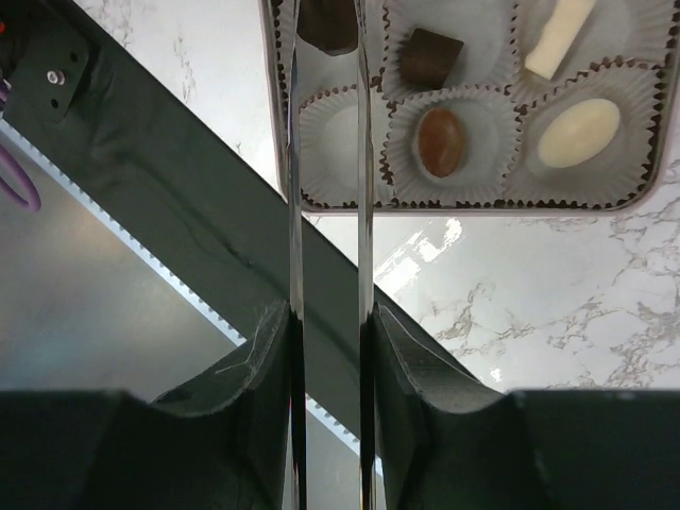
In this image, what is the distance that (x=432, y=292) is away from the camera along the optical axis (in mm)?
285

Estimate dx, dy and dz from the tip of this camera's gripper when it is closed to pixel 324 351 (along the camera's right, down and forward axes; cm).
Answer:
(-0.9, 5.3, 17.5)

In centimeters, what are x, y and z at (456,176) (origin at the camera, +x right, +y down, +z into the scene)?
(6.6, -4.4, 23.2)

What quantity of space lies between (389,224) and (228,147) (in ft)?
0.406

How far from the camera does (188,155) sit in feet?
0.972

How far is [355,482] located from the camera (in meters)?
0.367

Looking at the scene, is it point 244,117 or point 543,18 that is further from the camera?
point 244,117

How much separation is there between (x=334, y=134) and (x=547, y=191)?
12.1 centimetres

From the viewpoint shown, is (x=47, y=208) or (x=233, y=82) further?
(x=47, y=208)

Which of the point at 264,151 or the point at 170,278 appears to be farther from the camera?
the point at 170,278

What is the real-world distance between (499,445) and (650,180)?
197mm

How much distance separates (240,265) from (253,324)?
0.051 meters

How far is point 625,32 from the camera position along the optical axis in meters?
0.189

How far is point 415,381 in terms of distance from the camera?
0.080 m

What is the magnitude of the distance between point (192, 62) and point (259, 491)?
0.903ft

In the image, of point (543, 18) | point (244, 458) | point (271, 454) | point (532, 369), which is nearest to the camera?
point (244, 458)

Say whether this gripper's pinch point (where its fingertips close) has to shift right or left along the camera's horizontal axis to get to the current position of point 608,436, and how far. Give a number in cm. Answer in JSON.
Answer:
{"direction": "right", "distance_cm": 2.3}

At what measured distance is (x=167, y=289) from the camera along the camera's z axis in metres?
0.345

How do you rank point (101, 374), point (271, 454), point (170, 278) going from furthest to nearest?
point (101, 374) → point (170, 278) → point (271, 454)

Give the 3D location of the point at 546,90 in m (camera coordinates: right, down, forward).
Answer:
(0.102, -0.080, 0.201)

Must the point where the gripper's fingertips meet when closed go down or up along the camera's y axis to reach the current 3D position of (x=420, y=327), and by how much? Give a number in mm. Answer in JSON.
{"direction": "down", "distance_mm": 31}

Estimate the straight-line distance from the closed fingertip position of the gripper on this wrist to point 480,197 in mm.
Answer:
118

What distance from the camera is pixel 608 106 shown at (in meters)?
0.199

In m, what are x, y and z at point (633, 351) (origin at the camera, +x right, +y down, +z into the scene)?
(0.188, 0.061, 0.261)

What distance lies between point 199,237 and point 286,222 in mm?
73

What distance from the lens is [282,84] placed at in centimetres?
22.1

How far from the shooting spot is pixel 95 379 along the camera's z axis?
40.9 cm
